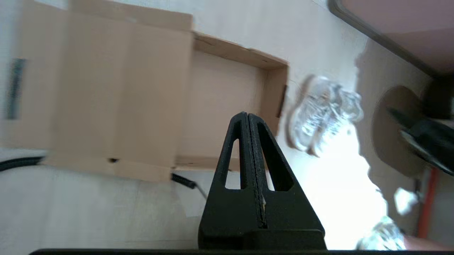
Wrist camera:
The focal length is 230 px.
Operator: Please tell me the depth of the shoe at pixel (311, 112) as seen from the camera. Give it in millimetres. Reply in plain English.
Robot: It's roughly 893 millimetres from the lens.
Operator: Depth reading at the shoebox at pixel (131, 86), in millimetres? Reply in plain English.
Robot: The depth is 596 millimetres.
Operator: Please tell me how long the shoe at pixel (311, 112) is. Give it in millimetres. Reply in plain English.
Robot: 299 millimetres, roughly.
